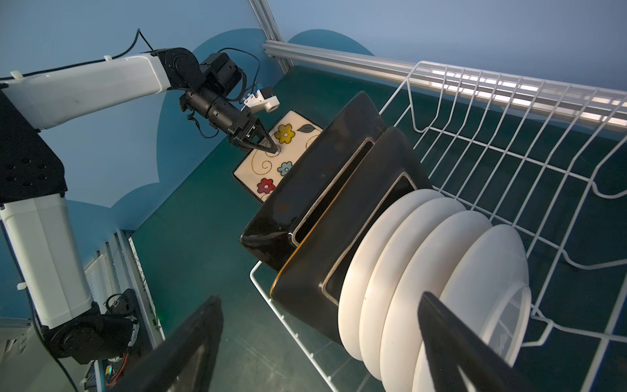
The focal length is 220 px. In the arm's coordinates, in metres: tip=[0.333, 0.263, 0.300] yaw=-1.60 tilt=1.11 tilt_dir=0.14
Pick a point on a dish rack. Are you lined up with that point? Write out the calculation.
Dish rack: at (523, 176)
Spot straight below the gripper: (361, 329)
Error right in the image ~ 0.256 m
Error up in the image ~ 0.196 m
Image right, in the arm's axes = (cos(yaw), sin(yaw)) = (cos(-1.60), sin(-1.60)) = (-0.029, -1.000)
Image up, in the arm's axes = (-sin(yaw), cos(yaw)) = (1.000, -0.029)
Move = error right * image right + error up * image up = 0.256 * (-0.029, -1.000) + 0.196 * (1.000, -0.029) = (0.189, -0.262) m
New position = tip + move = (0.333, 0.263) + (0.189, -0.262) = (0.522, 0.001) m
Length of the move = sqrt(0.189**2 + (-0.262)**2) = 0.323 m
Lined up (within 0.02 m)? 0.323 >= 0.02, so no
